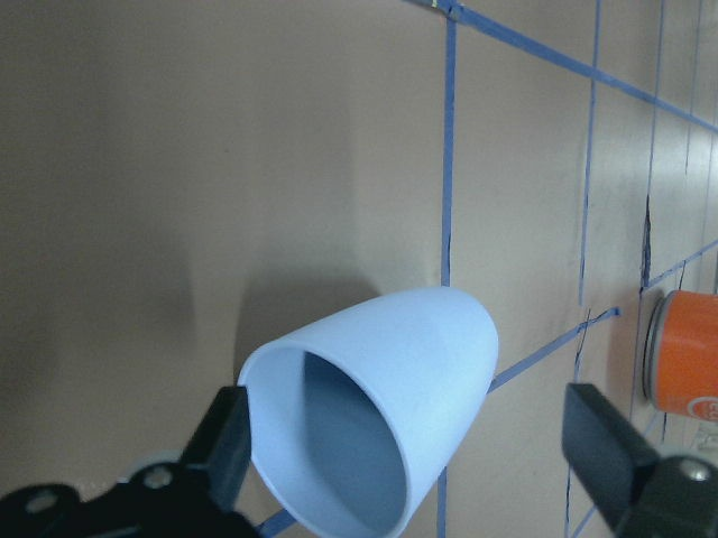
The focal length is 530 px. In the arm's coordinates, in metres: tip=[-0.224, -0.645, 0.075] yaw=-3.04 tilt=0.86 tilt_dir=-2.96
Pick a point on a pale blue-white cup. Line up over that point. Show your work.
Pale blue-white cup: pixel (375, 367)
Spot straight below the gripper: (379, 385)
Gap right in the image ≈ 0.004 m
Gap up in the image ≈ 0.004 m
Image right, in the arm's axes = (cos(yaw), sin(yaw)) = (cos(-3.04), sin(-3.04)) = (-0.995, -0.101)
Image up, in the arm's axes = (-sin(yaw), cos(yaw)) = (0.101, -0.995)
Move = gap right · image right + gap up · image up = 0.004 · (-0.995, -0.101) + 0.004 · (0.101, -0.995) = (-0.004, -0.004) m
Target = tip + move = (-0.224, -0.645) + (-0.004, -0.004) = (-0.228, -0.649) m
Distance to move = √((-0.004)² + (-0.004)²) = 0.006 m
Lined up already (within 0.02 m)? 0.006 < 0.02, so yes
